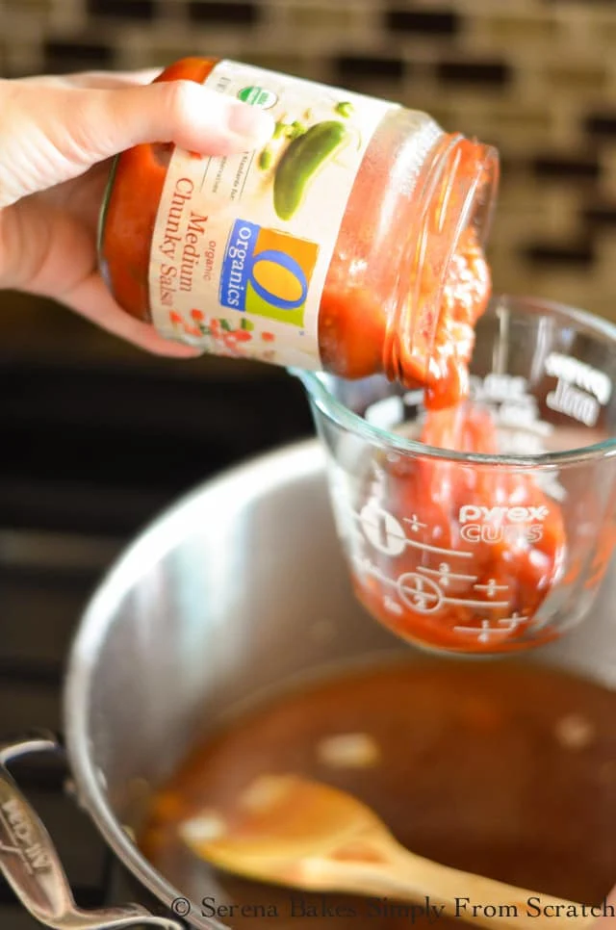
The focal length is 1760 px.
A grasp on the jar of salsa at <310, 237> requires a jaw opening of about 9 centimetres.
